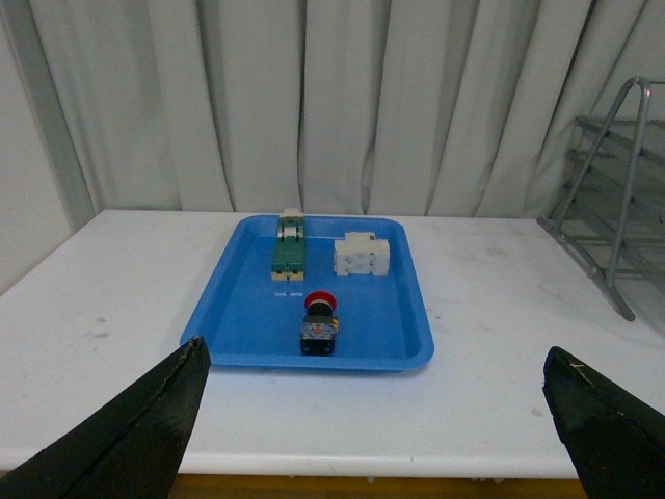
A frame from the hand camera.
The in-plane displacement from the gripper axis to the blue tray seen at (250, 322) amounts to 11 centimeters to the left and 25 centimeters down.
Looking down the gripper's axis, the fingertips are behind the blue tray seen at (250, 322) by 32 centimeters.
